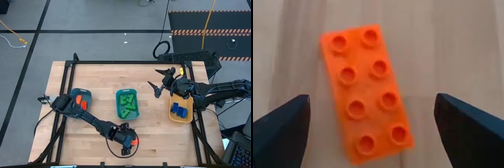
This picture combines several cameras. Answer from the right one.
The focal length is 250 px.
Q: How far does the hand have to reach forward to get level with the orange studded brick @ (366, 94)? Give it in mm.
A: Around 6 millimeters.
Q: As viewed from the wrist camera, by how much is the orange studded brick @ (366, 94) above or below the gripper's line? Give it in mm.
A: Up 4 millimeters.
